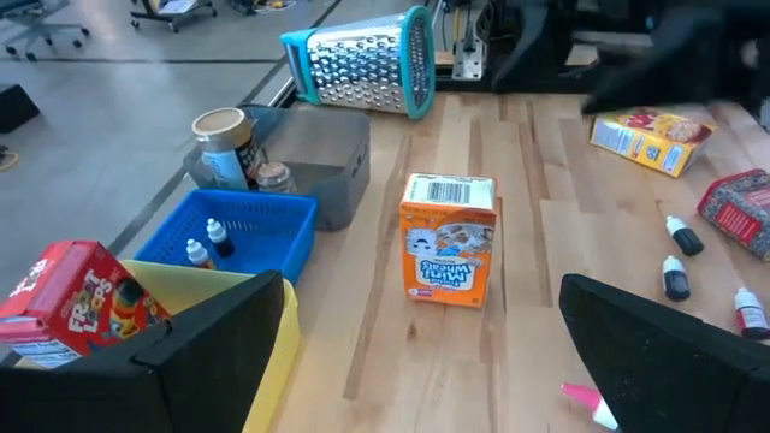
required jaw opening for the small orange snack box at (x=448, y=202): 72 mm
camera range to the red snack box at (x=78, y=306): 269 mm
